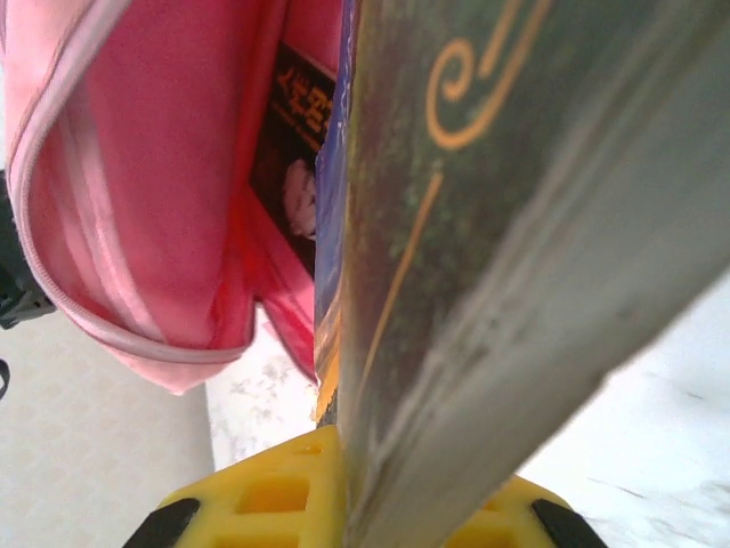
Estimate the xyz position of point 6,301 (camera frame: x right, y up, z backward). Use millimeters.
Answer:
(-147, -11, -179)

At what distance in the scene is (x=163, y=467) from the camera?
0.771m

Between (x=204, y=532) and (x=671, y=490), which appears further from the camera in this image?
(x=671, y=490)

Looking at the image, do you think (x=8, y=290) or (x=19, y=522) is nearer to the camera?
(x=8, y=290)

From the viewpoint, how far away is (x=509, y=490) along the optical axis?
2.56 inches

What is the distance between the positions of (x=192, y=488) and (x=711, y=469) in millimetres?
202

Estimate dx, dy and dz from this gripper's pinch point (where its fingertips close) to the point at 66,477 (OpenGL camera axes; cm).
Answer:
(-47.6, -28.7, -60.4)

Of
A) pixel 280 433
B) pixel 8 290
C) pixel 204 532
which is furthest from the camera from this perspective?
pixel 280 433

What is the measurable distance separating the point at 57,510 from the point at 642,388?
828mm

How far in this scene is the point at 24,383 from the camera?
0.718 meters

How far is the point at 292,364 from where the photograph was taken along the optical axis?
49.7cm

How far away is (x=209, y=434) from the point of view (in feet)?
2.724

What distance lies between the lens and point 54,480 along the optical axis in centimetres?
68.9

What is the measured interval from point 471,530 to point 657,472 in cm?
18.2

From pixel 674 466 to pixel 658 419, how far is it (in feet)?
0.063

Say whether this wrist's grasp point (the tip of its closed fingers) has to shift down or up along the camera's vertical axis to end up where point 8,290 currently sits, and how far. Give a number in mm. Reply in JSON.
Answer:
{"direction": "up", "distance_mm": 29}

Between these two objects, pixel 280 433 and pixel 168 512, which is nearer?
pixel 168 512

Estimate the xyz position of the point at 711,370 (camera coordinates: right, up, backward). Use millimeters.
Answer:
(137, -38, -175)

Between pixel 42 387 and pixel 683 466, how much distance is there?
34.18 inches

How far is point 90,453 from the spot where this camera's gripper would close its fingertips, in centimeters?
82.2

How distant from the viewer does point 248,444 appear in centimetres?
61.9

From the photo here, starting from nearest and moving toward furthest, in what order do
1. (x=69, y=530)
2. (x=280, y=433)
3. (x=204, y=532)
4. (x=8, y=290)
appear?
(x=204, y=532) → (x=8, y=290) → (x=280, y=433) → (x=69, y=530)

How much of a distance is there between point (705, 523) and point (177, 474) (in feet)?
2.630

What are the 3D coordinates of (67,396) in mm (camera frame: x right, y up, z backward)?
(-503, -206, -741)

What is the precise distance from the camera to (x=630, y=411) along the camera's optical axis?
0.658 feet

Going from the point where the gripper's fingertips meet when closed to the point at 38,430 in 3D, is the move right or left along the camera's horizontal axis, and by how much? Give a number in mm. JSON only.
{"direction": "left", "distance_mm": 526}

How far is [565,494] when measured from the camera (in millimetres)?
227
